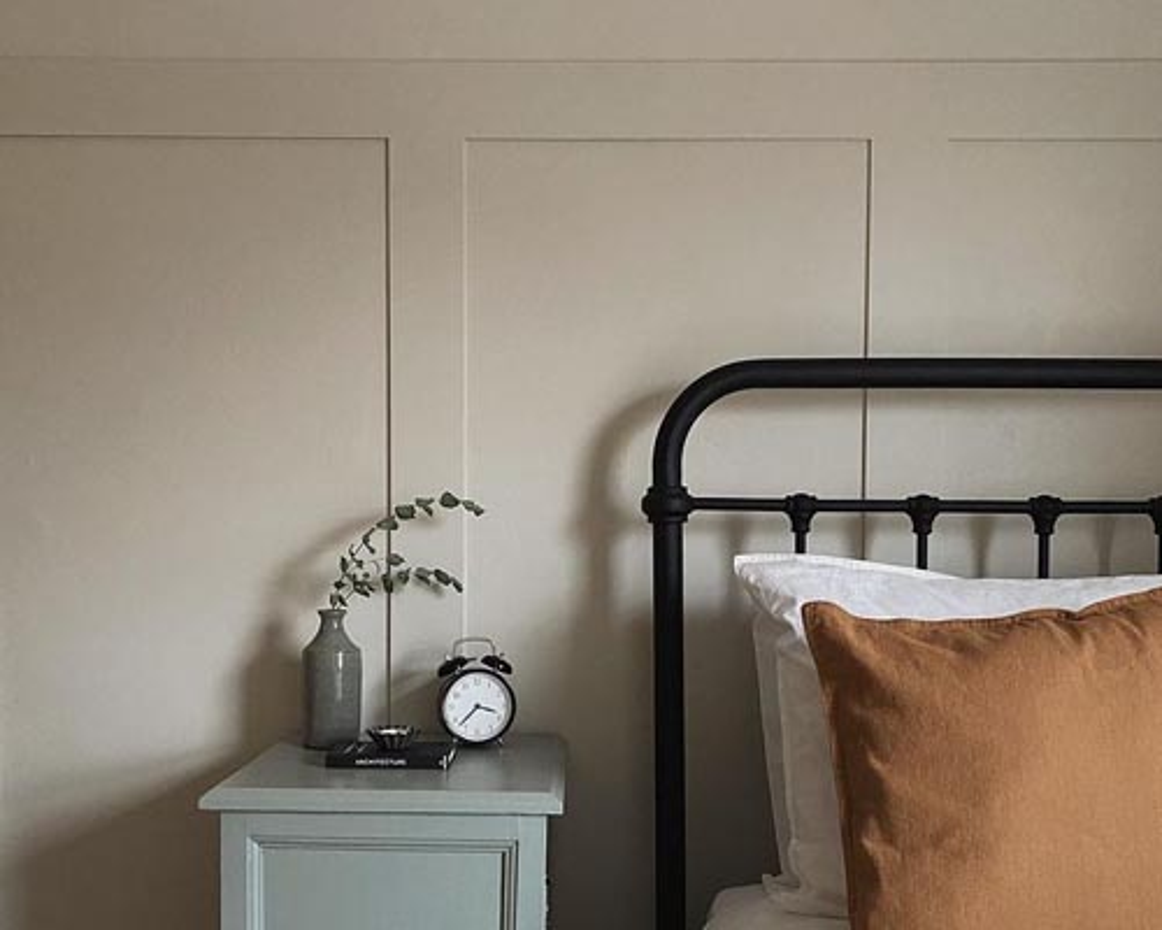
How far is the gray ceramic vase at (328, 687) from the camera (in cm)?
205.9
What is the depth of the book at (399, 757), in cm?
193.4
